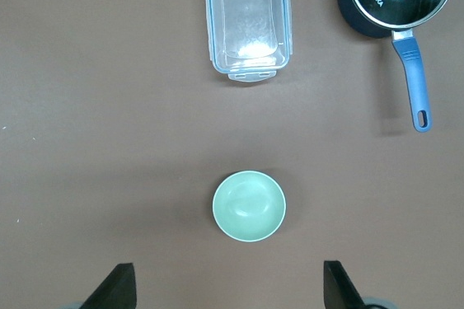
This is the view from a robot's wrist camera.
Q1. Grasp planning: width of the green bowl?
A. 9.7 in
B. 5.4 in
C. 3.0 in
D. 17.6 in
A1. B

